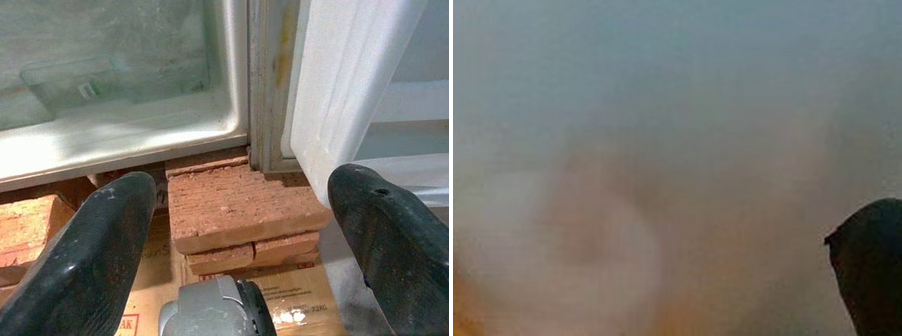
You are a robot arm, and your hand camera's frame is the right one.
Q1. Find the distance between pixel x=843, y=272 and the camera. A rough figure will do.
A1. about 10 centimetres

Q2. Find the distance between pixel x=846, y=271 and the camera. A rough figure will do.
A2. about 10 centimetres

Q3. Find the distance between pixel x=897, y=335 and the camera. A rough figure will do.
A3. about 9 centimetres

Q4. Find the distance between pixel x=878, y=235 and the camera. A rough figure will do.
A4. about 9 centimetres

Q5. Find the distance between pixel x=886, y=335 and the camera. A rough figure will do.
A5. about 9 centimetres

